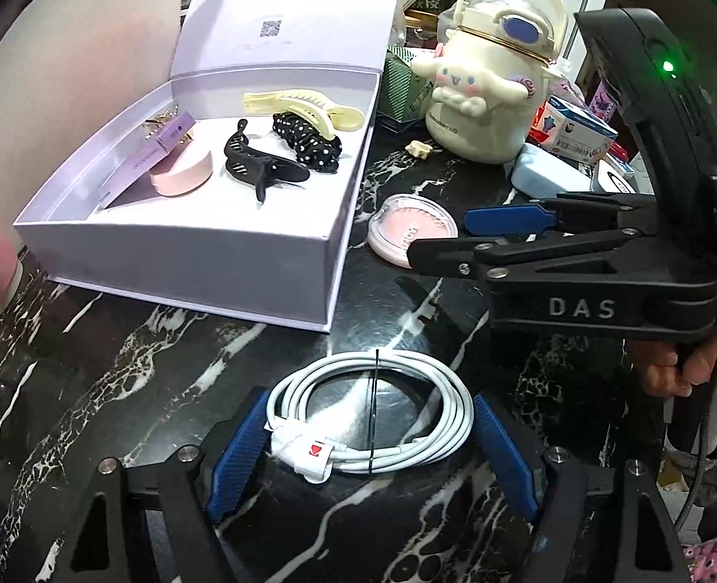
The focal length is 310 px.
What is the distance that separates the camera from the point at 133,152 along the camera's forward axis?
0.678 ft

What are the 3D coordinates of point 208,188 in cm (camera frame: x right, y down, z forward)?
(-10.8, -7.5, 19.1)

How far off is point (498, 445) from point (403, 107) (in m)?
0.273

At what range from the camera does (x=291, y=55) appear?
0.215 metres

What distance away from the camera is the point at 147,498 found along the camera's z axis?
5.2cm

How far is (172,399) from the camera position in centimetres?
11.4

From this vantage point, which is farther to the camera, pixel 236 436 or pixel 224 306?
pixel 224 306

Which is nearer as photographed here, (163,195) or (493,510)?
(493,510)

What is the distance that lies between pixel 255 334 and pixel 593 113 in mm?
751

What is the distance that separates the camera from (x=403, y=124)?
260 millimetres

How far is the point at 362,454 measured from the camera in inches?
3.67

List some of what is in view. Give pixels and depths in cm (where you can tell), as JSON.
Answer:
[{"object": "open lavender box", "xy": [197, 251], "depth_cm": 10.6}, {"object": "coiled white cable", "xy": [371, 415]}, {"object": "cream clip", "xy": [301, 105], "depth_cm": 20.7}, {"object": "dotted scrunchie", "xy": [312, 139], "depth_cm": 19.8}, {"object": "compact", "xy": [406, 221], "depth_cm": 17.7}]

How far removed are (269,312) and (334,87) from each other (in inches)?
8.71

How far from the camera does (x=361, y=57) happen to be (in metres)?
0.215

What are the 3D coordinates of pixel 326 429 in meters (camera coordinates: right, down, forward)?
(-0.014, 0.056, 0.116)

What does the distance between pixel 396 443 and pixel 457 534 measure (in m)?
0.050

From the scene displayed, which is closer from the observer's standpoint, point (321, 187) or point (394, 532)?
point (394, 532)

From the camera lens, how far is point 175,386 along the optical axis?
0.386 ft
